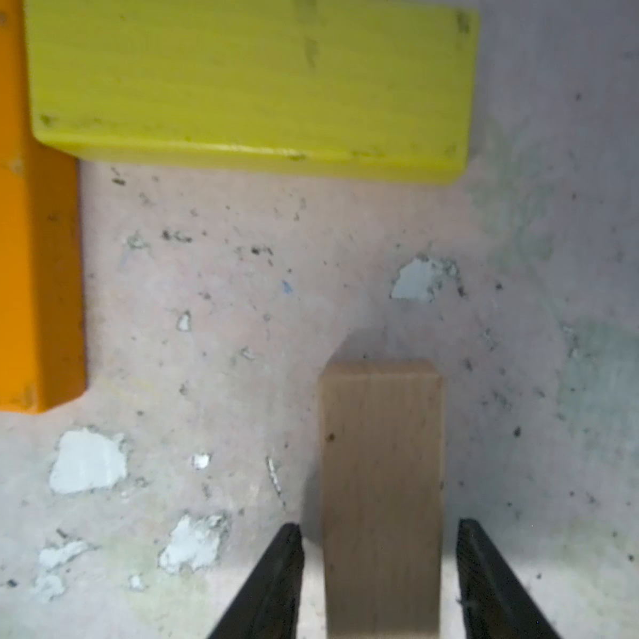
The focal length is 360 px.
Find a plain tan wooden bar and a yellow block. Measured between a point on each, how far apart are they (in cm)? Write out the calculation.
Plain tan wooden bar: at (372, 435), depth: about 7.7 cm
Yellow block: at (322, 87), depth: about 7.4 cm
Offset across the image: about 6.8 cm
Depth offset = 7.7 - 7.4 = 0.3 cm
Distance = sqrt(offset across the image^2 + depth offset^2) = sqrt(6.8^2 + 0.3^2) = 6.8 cm
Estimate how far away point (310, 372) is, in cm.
9.5
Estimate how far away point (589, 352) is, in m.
0.095
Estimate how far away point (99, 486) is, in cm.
10.0
